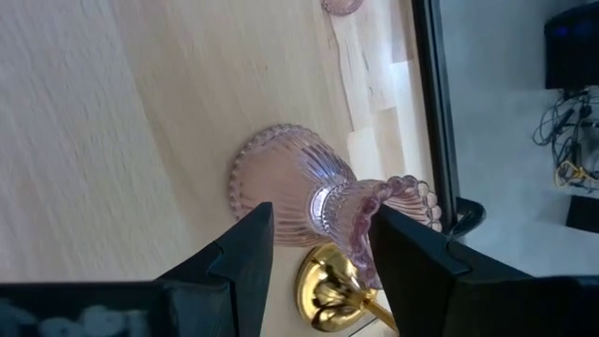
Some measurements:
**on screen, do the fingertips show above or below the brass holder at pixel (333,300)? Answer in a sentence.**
In the image, the fingertips are above the brass holder at pixel (333,300).

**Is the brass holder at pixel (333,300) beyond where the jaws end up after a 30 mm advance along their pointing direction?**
yes

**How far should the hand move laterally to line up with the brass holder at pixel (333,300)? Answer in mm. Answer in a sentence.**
The lateral shift required before the jaws line up with the brass holder at pixel (333,300) is 12 mm to the right.

